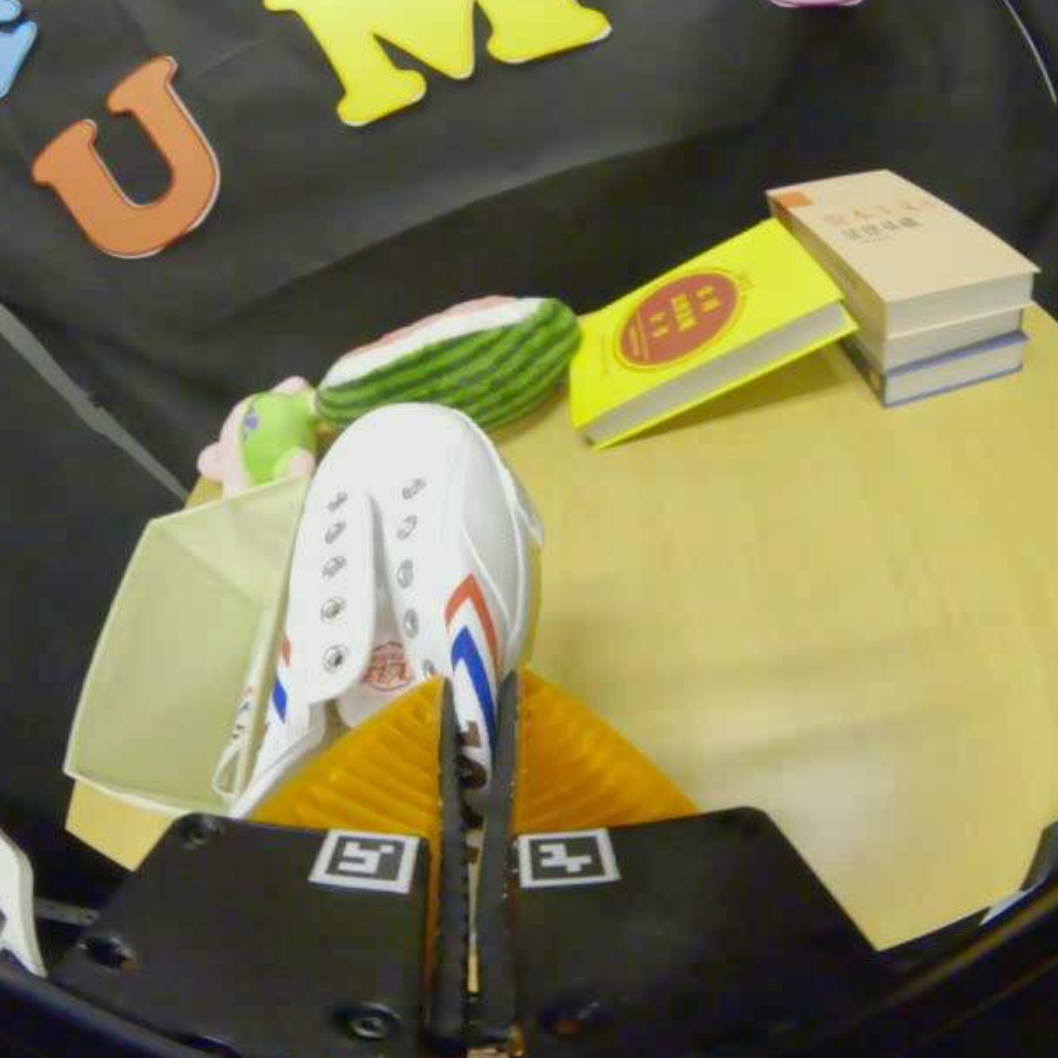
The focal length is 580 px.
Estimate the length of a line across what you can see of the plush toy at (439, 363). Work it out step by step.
True span ≈ 24.1 cm
Endpoints: (334, 363), (567, 363)
Span in pixels = 567 - 334 = 233 px
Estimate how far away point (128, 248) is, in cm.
75.1
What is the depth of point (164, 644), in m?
0.422
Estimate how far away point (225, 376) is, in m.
0.919
